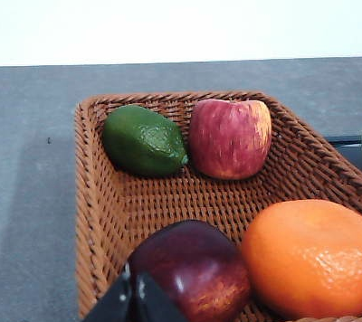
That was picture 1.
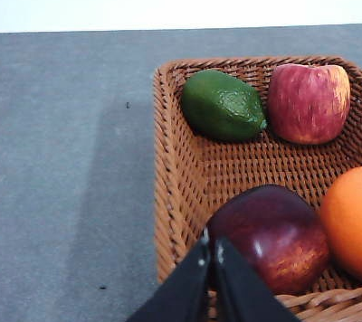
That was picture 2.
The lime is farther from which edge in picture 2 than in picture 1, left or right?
left
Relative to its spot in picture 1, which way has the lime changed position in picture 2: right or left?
right
